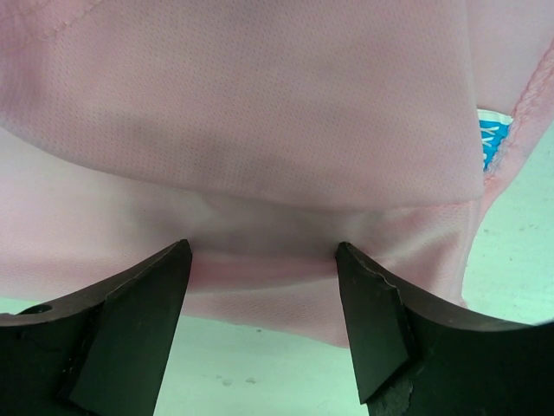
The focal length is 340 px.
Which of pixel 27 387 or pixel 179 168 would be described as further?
pixel 179 168

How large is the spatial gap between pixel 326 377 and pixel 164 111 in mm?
173

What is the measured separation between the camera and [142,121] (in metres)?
0.116

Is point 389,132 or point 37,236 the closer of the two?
point 389,132

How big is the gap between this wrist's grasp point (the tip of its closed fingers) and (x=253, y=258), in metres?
0.007

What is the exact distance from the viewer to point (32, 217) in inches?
5.70

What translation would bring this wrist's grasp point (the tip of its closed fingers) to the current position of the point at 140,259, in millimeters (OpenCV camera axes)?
(-55, 4, 2)

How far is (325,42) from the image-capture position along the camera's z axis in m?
0.106

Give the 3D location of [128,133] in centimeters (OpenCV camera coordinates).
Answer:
(-5.2, -2.8, 11.8)

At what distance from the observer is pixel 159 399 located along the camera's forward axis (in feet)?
0.737

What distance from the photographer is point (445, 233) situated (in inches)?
5.45

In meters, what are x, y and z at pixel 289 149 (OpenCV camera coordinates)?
(0.004, -0.023, 0.122)

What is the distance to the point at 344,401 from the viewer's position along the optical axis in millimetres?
216

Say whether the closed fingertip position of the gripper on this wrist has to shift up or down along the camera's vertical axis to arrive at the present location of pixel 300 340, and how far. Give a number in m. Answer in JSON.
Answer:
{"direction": "down", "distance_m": 0.052}

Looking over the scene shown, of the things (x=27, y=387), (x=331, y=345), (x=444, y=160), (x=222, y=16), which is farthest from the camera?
(x=331, y=345)

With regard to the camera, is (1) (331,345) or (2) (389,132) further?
(1) (331,345)

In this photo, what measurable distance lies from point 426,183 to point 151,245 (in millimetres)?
116

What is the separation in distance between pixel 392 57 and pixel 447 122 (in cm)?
3.0

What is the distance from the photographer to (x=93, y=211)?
0.468 ft

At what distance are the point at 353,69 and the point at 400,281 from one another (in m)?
0.069

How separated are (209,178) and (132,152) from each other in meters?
0.029

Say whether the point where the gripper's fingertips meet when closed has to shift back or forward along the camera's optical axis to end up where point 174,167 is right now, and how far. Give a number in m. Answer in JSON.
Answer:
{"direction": "back", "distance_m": 0.024}

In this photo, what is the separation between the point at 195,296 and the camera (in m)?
0.165

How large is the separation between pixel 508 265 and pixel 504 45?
0.311 feet

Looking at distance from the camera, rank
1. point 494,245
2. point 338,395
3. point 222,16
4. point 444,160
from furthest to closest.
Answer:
point 338,395 → point 494,245 → point 444,160 → point 222,16

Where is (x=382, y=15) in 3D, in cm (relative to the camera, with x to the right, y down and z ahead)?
(3.2, -6.0, 10.2)

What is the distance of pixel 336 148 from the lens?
0.122 meters
